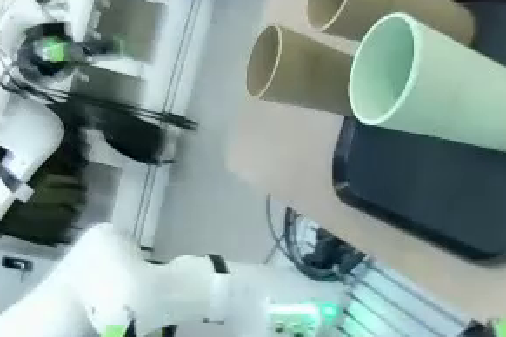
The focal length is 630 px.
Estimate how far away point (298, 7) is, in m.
1.017
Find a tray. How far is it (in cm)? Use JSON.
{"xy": [473, 200], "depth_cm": 57.6}
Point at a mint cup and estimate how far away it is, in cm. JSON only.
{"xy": [416, 82], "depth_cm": 43.2}
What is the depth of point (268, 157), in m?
1.004
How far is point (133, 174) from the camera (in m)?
4.404
